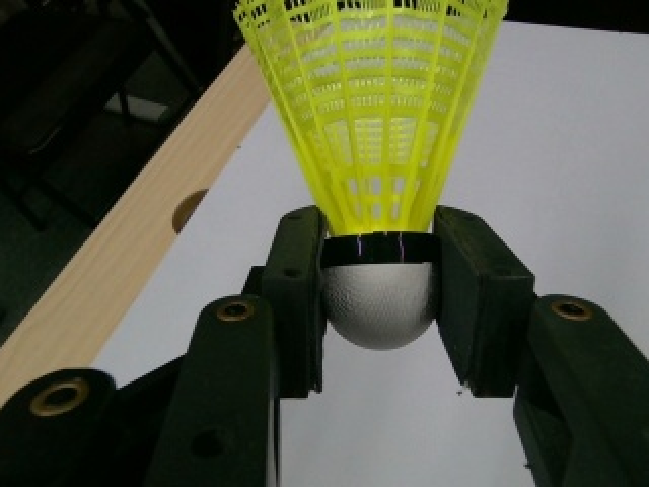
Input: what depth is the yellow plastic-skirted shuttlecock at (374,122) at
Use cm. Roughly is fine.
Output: 8 cm.
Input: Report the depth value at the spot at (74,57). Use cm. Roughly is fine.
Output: 93 cm.
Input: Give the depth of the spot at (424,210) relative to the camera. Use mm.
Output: 84 mm.
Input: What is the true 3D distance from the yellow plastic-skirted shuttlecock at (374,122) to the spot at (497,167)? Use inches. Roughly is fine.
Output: 10 in.
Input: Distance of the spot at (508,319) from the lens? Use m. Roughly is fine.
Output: 0.07 m.
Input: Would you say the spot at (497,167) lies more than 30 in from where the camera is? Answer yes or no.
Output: No.
